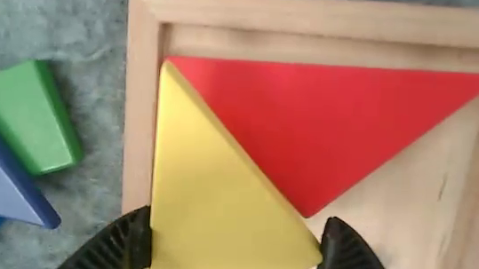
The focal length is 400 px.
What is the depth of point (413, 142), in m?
0.139
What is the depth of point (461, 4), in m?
0.132
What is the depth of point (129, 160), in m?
0.149
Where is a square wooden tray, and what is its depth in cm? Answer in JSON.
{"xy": [414, 208], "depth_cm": 14.3}
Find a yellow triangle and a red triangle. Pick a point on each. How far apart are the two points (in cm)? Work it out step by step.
Yellow triangle: pixel (231, 239), depth ≈ 12.4 cm
Red triangle: pixel (317, 127), depth ≈ 13.5 cm
Gap across the image ≈ 4.6 cm
Depth gap = 13.5 - 12.4 = 1.1 cm
Distance = sqrt(gap across the image^2 + depth gap^2) = sqrt(4.6^2 + 1.1^2) = 4.7 cm
